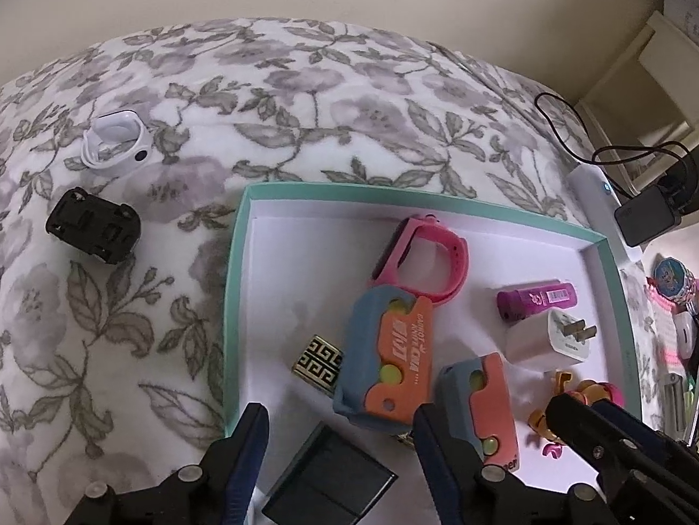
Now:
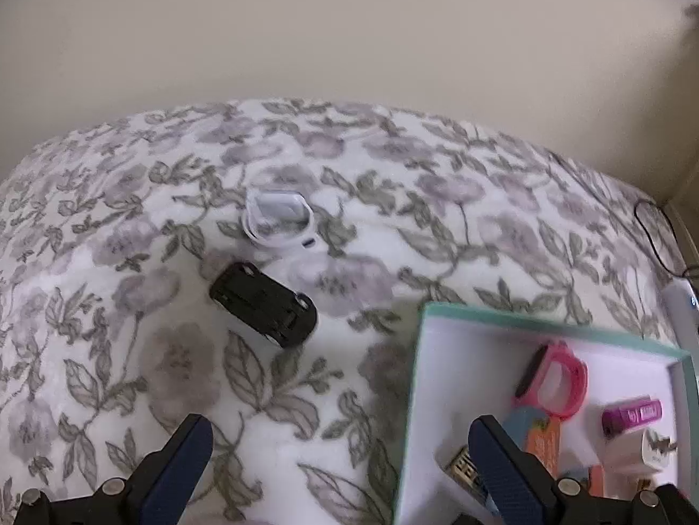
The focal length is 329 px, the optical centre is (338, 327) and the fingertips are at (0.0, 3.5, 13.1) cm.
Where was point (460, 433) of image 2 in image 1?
[307, 326]
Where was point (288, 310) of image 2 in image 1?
[112, 224]
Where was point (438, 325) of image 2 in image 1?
[270, 209]
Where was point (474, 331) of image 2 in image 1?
[315, 210]
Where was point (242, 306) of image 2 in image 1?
[73, 232]
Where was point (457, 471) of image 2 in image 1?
[300, 368]
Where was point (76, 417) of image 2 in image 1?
out of view
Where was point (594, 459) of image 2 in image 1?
[490, 348]
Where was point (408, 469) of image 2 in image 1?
[248, 376]
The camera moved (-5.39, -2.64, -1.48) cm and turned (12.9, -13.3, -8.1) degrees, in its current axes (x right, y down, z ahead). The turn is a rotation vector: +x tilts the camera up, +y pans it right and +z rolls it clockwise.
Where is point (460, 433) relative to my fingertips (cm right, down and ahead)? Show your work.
In image 1: (307, 326)
Lens distortion: too large to triangulate
Depth ≈ 18.5 cm
Right of the camera ≈ 7.5 cm
Down from the camera ≈ 6.6 cm
Offset = (right, down, depth) − fingertips = (7.5, 6.6, 18.5) − (0.0, 3.5, 13.1) = (7.5, 3.1, 5.4) cm
Between the fingers? no
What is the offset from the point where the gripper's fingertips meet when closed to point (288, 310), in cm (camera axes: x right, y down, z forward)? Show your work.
In image 1: (112, 224)
Lens distortion: too large to triangulate
Depth ≈ 20.2 cm
Right of the camera = (x − centre x) × depth / focal length = (288 − 338) × 20.2 / 329 = -3.1 cm
Down from the camera = (y − centre y) × depth / focal length = (310 − 327) × 20.2 / 329 = -1.0 cm
Offset = (right, down, depth) − fingertips = (-3.1, -1.0, 20.2) − (0.0, 3.5, 13.1) = (-3.1, -4.5, 7.1) cm
Between the fingers? no
